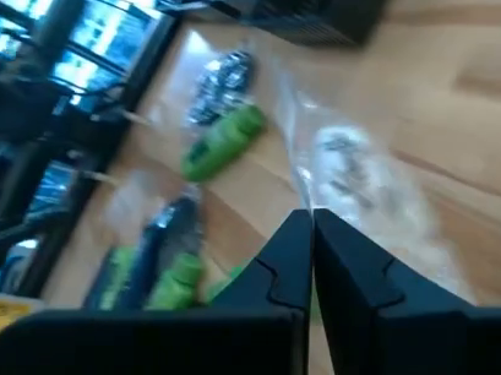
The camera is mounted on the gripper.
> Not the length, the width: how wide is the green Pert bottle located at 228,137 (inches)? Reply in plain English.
It's about 1.5 inches across.
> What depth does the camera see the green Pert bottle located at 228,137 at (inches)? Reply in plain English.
13.7 inches from the camera.
